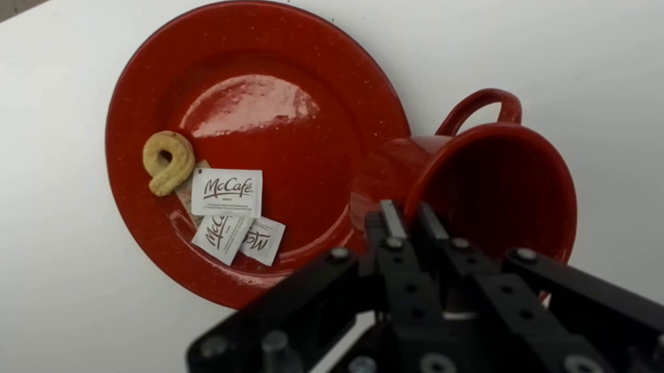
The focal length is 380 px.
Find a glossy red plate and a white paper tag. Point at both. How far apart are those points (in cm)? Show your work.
Glossy red plate: pixel (250, 78), depth ≈ 31.2 cm
White paper tag: pixel (226, 192), depth ≈ 33.3 cm
Offset in the image plane ≈ 9.7 cm
Depth offset = 33.3 - 31.2 = 2.1 cm
Straight-line distance = sqrt(offset in the image plane^2 + depth offset^2) = sqrt(9.7^2 + 2.1^2) = 9.9 cm
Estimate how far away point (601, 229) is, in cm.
30.0
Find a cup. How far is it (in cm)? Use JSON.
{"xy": [487, 172], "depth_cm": 21.3}
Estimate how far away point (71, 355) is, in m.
0.43
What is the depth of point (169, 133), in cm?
32.4
